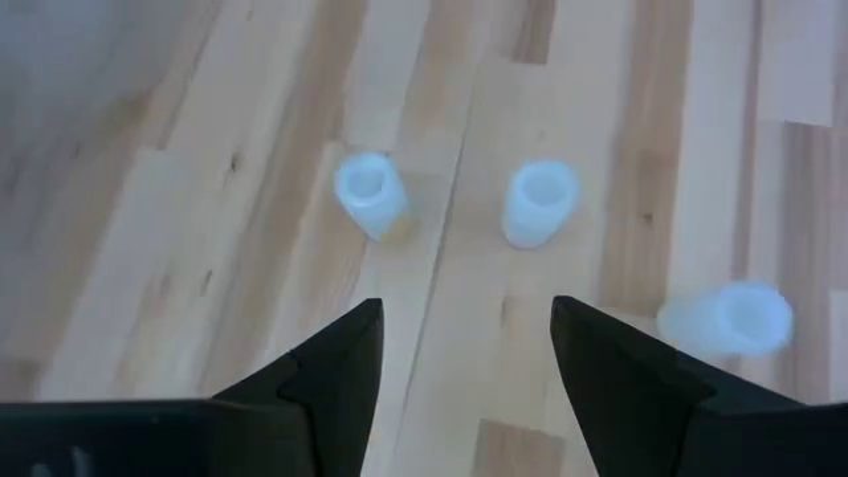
What's the lateral misalignment of the pale translucent bottle at (x=543, y=192) relative to the jaws? (in cm)
Taken left-right from the claw, the pale translucent bottle at (x=543, y=192) is located 4.5 centimeters right.
What distance separates the pale translucent bottle at (x=543, y=192) from the camera? (in cm)
In this image, the depth of the pale translucent bottle at (x=543, y=192) is roughly 20.5 centimeters.
